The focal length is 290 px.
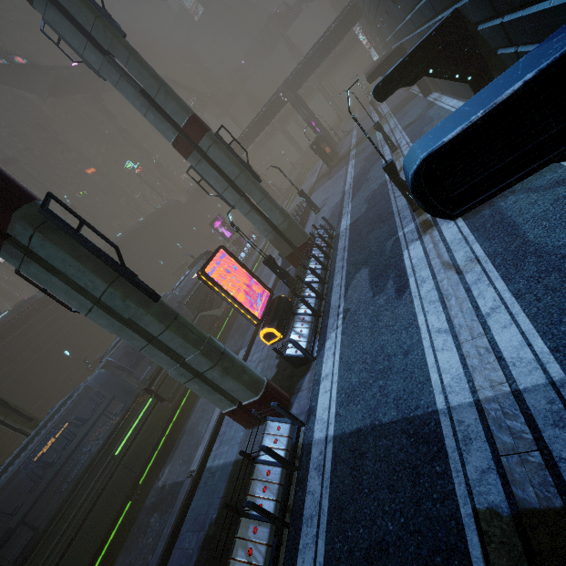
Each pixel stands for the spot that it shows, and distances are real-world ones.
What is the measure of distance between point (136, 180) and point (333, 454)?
247 ft

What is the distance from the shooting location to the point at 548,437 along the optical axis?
179 inches

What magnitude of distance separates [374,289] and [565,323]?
585cm

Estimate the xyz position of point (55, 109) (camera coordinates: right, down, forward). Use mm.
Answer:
(-48113, -36619, 62217)

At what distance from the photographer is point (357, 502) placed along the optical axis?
598cm

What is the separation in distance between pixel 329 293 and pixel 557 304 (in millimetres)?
8295

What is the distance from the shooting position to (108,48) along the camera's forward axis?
46.0ft

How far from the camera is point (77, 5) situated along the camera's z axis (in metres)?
13.3

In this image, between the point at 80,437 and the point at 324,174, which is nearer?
the point at 80,437

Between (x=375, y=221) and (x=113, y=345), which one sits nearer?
(x=375, y=221)

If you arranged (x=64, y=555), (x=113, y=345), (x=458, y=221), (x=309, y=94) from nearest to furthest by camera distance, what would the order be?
(x=458, y=221), (x=64, y=555), (x=113, y=345), (x=309, y=94)

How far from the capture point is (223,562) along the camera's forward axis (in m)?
7.37

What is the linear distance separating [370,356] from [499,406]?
3605mm

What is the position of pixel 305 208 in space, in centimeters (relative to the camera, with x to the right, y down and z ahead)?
(220, -720, 2802)

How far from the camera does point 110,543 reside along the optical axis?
13995 millimetres

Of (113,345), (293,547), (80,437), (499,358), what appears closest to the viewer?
(499,358)

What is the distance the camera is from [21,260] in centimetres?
772

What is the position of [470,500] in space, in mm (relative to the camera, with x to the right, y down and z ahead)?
(3045, 3528, 4688)

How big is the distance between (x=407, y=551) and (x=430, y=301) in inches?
227

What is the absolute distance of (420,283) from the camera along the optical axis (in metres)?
9.26

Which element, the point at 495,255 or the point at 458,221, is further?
the point at 458,221

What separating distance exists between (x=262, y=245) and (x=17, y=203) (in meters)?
30.4

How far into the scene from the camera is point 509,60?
922cm
